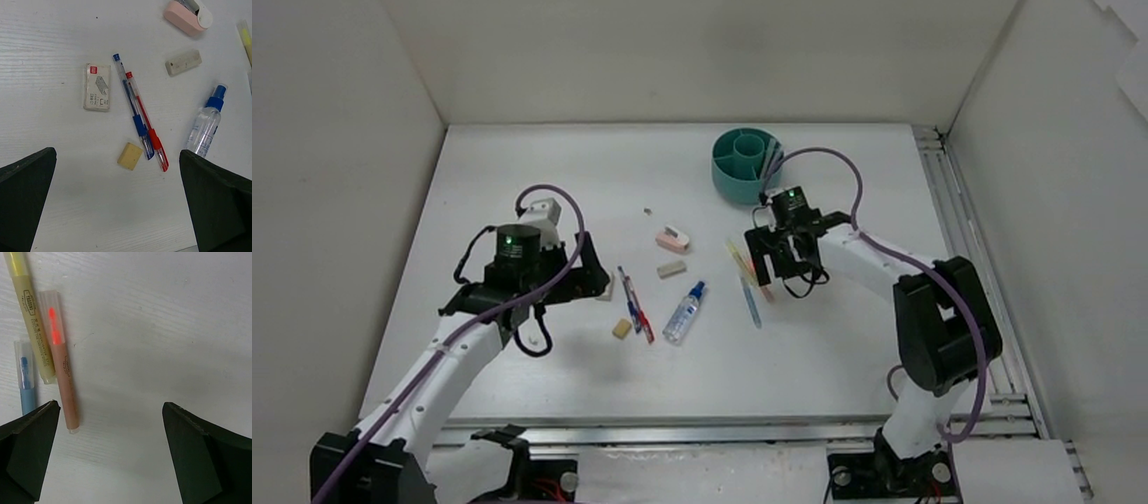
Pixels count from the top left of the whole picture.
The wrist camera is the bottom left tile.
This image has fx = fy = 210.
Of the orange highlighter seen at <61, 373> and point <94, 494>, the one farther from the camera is point <94, 494>.
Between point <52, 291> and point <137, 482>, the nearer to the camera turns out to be point <52, 291>.
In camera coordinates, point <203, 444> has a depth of 3.4 inches.
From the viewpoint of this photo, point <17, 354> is 6.3 inches away.
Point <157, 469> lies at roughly 8.5 inches from the camera.
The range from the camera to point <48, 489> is 8.3 inches.
